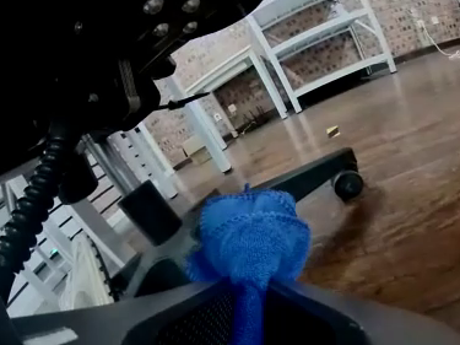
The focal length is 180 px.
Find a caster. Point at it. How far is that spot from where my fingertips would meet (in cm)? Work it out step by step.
Where the fingertips would meet: at (237, 274), depth ≈ 10.7 cm
Caster: at (347, 184), depth ≈ 32.9 cm
Forward = object depth - fingertip depth = 32.9 - 10.7 = 22.2 cm
Right of the fingertips ≈ 19.6 cm
Down from the fingertips ≈ -5.8 cm
Total distance = sqrt(forward^2 + right^2 + down^2) = sqrt(22.2^2 + 19.6^2 + (-5.8)^2) = 30.2 cm
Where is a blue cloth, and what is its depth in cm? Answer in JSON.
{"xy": [249, 233], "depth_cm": 10.4}
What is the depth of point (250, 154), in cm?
114.7
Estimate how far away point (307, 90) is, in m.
1.54
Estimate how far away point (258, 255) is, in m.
0.10
